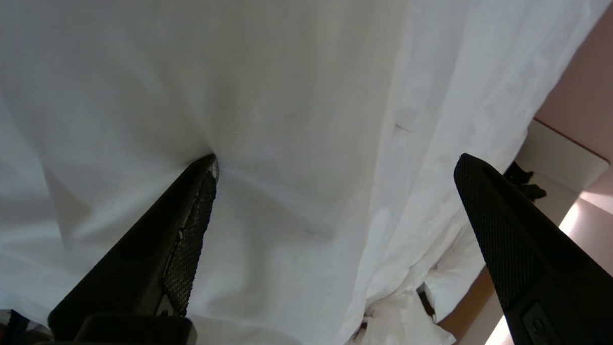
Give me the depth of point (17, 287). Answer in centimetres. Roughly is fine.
19 centimetres
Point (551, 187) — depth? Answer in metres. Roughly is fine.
1.34 metres
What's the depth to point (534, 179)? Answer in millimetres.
1363 millimetres
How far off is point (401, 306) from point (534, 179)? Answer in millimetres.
773 millimetres
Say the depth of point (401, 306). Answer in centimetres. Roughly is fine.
121 centimetres
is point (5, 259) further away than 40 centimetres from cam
No
